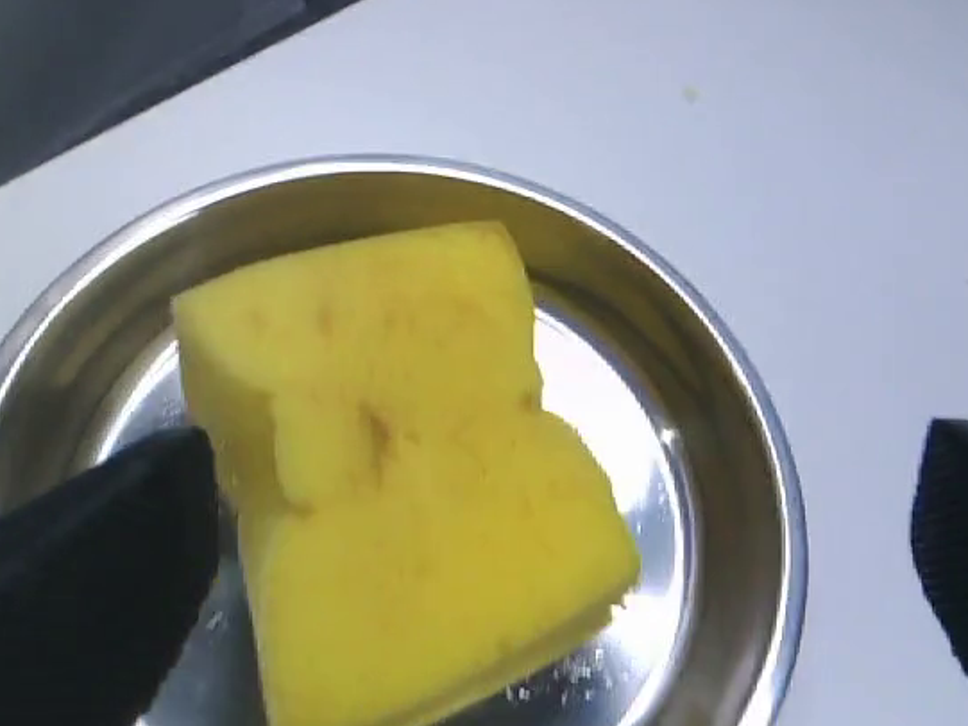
If a printed copy of the photo were rotated by 180 degrees twice, where would the plate at (743, 415) be, left or right? Right.
Before grasping, the arm should get the plate at (743, 415) into the image centre. Should the camera yaw right or left? Right.
Judging by the camera image, is 'the gripper is not to the left of the sponge at (405, 469)' false or true? True.
